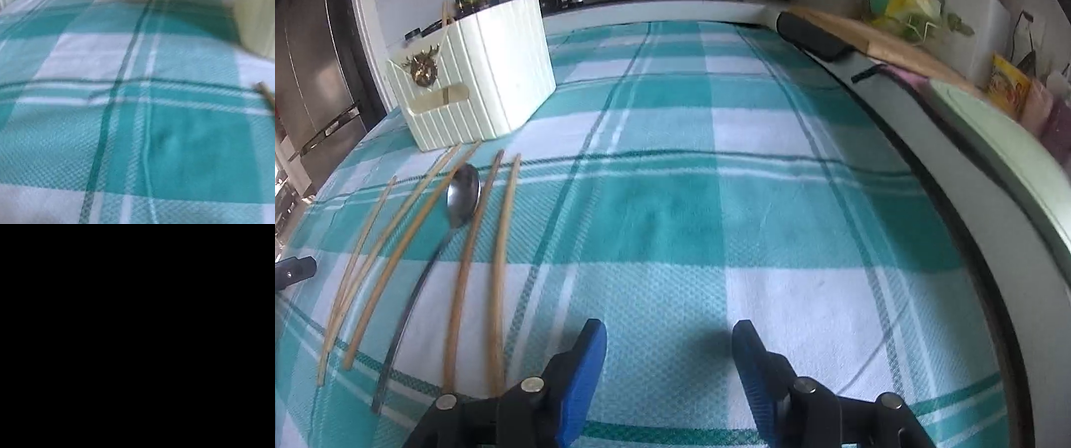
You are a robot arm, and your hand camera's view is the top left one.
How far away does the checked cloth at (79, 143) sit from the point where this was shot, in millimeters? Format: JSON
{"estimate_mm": 159}
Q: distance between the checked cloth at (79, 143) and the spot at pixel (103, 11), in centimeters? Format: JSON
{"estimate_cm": 20.6}
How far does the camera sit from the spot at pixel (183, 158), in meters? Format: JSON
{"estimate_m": 0.147}
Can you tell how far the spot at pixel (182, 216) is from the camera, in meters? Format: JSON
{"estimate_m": 0.121}
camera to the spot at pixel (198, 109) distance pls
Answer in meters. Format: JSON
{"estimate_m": 0.174}
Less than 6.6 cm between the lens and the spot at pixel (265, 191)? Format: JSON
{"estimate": false}
